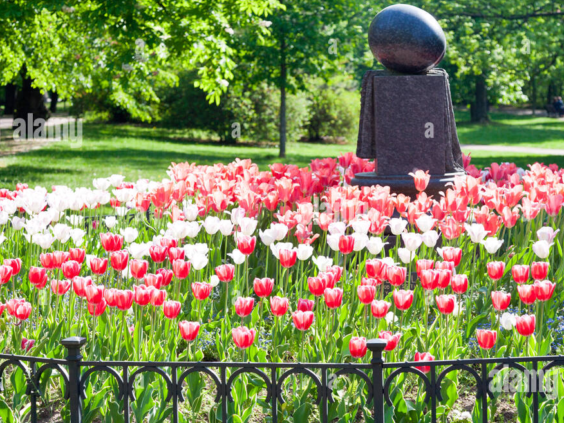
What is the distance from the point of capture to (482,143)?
3454cm

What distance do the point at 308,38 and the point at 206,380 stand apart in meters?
21.1

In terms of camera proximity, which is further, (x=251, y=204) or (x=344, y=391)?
(x=251, y=204)

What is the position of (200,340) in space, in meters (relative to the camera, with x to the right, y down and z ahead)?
(-0.53, 0.85, 5.56)

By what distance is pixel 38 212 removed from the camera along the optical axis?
720 cm

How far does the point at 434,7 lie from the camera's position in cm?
2390

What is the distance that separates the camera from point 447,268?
15.8ft

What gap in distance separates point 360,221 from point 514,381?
1.58 meters

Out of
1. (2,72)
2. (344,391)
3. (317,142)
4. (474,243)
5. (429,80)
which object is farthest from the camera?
(317,142)

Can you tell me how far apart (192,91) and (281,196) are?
27295 millimetres

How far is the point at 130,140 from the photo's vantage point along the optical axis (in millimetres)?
31885

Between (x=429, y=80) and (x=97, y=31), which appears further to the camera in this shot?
(x=97, y=31)

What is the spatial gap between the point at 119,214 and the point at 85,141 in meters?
24.3

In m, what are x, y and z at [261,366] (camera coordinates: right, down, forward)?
(-0.10, 0.74, 4.07)

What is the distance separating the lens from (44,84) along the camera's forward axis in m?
21.8

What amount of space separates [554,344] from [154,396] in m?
2.77

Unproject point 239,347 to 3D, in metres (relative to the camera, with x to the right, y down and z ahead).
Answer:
(-0.23, 0.73, 4.56)

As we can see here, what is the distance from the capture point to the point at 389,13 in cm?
879

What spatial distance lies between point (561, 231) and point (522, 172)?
105 inches

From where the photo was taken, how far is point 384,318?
16.5 ft

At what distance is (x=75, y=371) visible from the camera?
4222 mm

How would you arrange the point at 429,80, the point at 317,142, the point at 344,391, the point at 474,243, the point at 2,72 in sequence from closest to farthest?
the point at 344,391
the point at 474,243
the point at 429,80
the point at 2,72
the point at 317,142

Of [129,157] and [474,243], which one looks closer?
[474,243]
